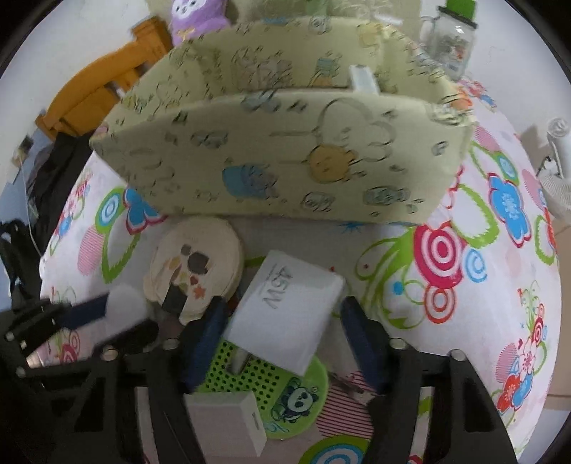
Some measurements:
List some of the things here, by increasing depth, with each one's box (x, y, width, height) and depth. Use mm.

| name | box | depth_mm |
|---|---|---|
| cream patterned storage box | [92, 17, 382, 206] | 64 |
| small white box | [224, 251, 121, 125] | 102 |
| green round panda case | [197, 341, 131, 98] | 106 |
| small white box | [349, 65, 31, 30] | 134 |

